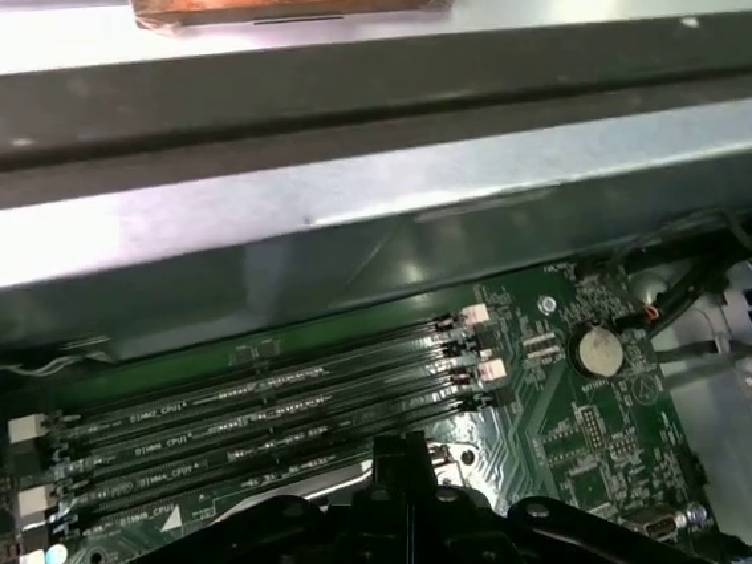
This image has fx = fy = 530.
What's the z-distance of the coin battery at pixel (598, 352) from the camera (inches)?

8.3

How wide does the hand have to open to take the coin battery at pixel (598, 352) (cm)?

2.1

